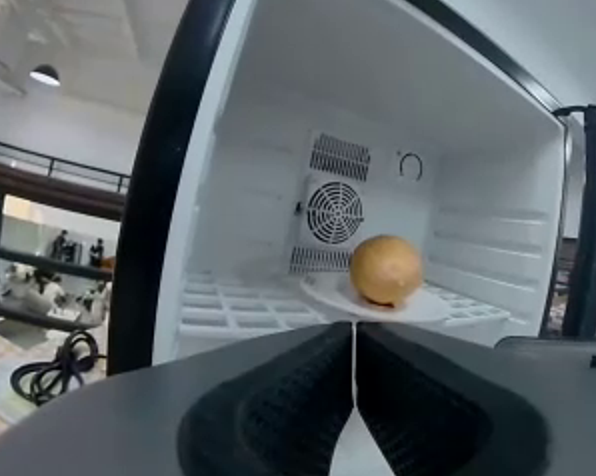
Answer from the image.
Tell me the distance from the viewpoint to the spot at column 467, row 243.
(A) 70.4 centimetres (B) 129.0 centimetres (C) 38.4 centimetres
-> (C)
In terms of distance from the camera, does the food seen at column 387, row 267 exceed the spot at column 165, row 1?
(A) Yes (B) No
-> (B)
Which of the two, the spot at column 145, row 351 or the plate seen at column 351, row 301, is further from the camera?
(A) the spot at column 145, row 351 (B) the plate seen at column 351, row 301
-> (B)
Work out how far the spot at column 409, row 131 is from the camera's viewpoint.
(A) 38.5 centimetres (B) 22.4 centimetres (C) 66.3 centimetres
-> (A)
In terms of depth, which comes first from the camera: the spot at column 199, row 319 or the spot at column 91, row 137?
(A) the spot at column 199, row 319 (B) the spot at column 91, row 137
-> (A)
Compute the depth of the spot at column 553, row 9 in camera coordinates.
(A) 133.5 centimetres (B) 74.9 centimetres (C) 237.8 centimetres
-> (A)
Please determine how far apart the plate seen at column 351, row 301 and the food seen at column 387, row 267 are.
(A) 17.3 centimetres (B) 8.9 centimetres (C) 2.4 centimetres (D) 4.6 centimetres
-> (D)
